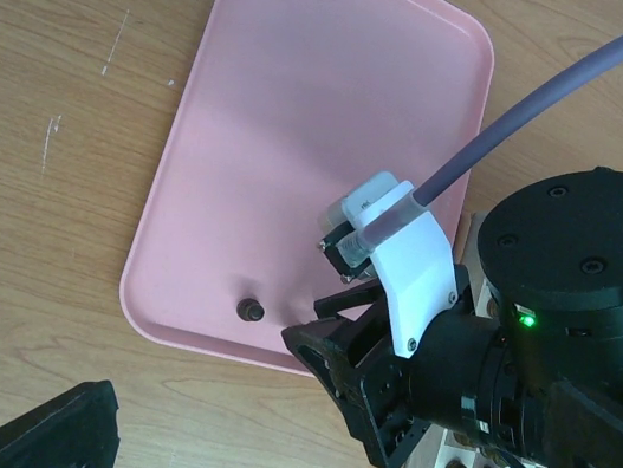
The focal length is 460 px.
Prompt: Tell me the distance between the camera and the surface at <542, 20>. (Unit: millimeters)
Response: around 417 mm

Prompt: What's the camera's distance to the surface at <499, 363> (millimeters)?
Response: around 188 mm

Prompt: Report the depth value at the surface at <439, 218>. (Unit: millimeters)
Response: around 364 mm

